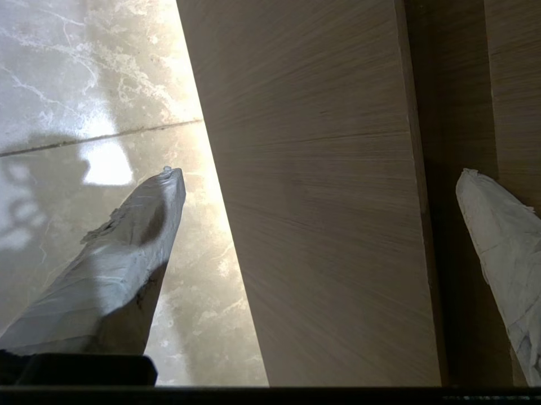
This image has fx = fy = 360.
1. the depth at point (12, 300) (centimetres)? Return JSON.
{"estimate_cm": 49.6}
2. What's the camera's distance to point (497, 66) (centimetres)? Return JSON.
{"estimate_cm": 10.5}
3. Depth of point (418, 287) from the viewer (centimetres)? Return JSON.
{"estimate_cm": 14.6}
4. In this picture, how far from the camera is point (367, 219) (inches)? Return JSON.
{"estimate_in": 6.5}
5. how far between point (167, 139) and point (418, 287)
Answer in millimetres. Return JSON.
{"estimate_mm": 477}
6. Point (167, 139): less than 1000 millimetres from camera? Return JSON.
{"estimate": true}
